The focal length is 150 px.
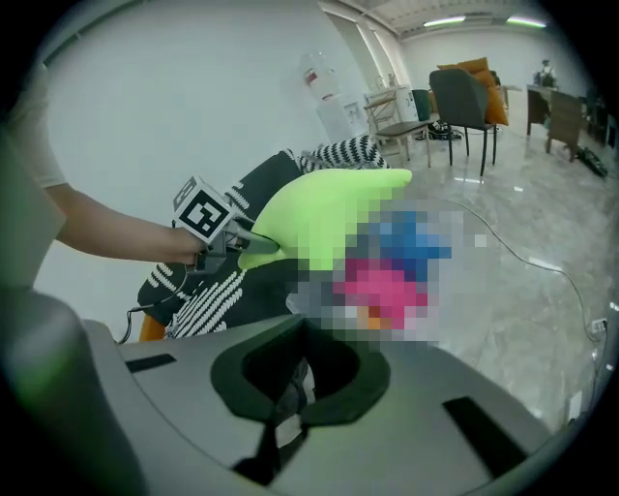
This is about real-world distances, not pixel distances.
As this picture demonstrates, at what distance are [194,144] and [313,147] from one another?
0.958 metres

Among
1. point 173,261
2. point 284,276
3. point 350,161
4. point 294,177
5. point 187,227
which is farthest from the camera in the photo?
point 294,177

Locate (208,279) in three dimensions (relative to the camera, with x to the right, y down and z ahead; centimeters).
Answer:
(-60.0, 19.9, 75.4)

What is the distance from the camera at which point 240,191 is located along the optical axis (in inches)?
34.61

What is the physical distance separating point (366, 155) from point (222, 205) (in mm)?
761

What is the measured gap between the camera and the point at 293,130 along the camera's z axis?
3.407 ft

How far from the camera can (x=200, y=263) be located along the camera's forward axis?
8.95 inches

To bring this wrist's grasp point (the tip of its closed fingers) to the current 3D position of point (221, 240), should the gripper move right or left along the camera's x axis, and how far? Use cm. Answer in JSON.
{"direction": "left", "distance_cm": 13.3}

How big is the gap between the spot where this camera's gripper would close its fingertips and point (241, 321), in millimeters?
484

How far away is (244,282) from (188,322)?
0.430 m

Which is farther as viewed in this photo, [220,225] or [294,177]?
[294,177]

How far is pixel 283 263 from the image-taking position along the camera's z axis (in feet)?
1.874

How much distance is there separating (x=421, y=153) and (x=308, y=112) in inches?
49.94

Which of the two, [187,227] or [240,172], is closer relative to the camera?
[187,227]

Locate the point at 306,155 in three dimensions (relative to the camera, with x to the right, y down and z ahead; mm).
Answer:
(-34, -657, 980)

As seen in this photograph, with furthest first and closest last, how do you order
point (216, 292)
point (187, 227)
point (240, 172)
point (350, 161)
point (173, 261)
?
point (240, 172), point (350, 161), point (216, 292), point (173, 261), point (187, 227)

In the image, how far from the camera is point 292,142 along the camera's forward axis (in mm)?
1072

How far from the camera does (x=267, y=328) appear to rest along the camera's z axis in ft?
0.266

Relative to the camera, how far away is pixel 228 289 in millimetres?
589

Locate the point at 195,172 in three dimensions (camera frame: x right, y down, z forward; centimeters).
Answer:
(-71.9, -45.4, 73.0)

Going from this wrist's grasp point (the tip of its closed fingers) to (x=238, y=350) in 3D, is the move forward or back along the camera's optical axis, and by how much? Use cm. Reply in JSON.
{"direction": "back", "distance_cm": 4.9}

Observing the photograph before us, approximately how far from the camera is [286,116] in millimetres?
965

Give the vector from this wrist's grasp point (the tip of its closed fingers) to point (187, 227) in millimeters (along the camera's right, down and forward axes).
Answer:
(-165, -79, 63)

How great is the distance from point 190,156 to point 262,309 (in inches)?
38.76

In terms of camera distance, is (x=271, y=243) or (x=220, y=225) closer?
(x=220, y=225)

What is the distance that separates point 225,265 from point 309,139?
122.4cm

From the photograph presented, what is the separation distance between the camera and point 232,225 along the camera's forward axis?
22.9 centimetres
